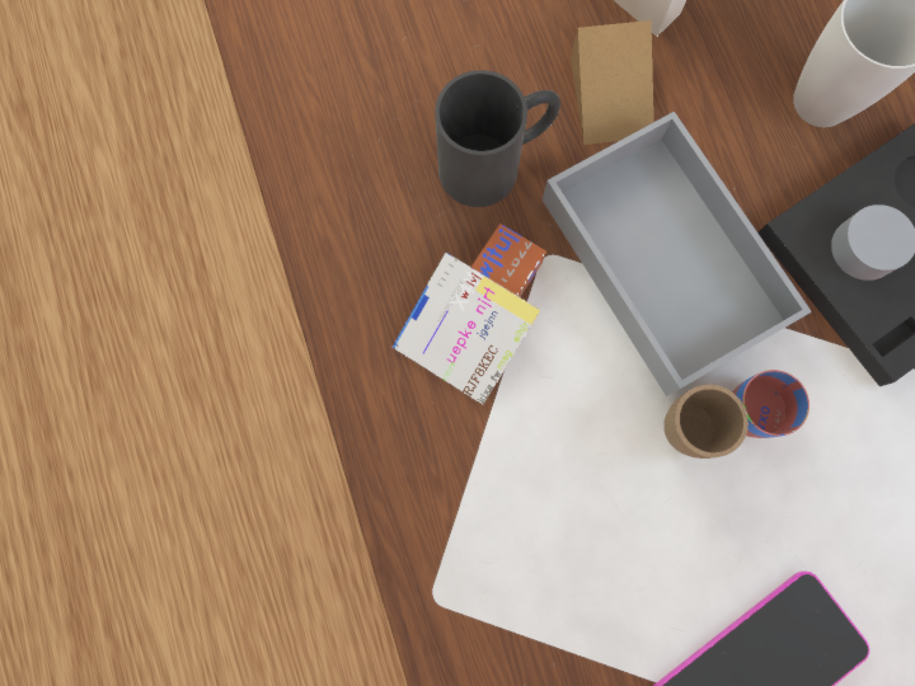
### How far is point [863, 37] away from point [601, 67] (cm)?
approx. 21.1 centimetres

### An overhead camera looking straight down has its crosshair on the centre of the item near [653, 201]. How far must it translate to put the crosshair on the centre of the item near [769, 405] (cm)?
approx. 14.1 centimetres

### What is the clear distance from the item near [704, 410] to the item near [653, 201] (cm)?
approx. 0.4 centimetres

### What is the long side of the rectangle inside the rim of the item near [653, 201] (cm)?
approx. 18.3 centimetres

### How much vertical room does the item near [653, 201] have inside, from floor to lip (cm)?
approx. 3.6 centimetres

